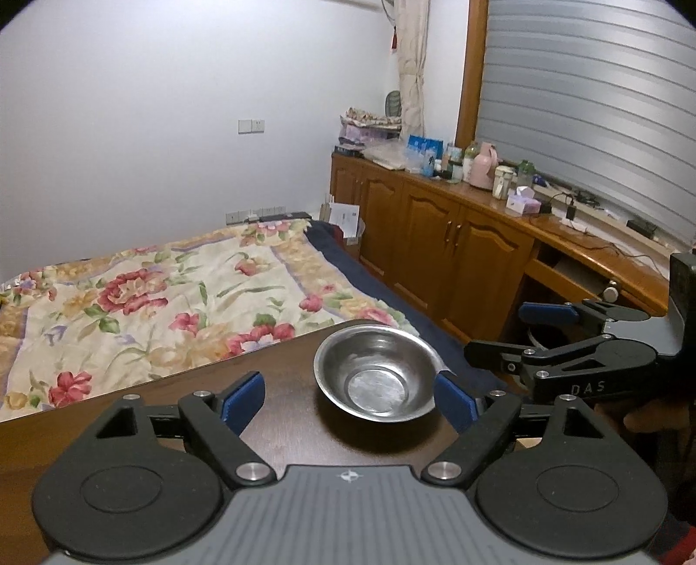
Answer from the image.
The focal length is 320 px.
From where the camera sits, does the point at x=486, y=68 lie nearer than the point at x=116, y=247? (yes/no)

Yes.

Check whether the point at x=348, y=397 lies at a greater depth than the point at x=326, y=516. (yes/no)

Yes.

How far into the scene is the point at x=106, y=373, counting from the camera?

60.3 cm.

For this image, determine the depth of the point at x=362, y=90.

192.9 cm.

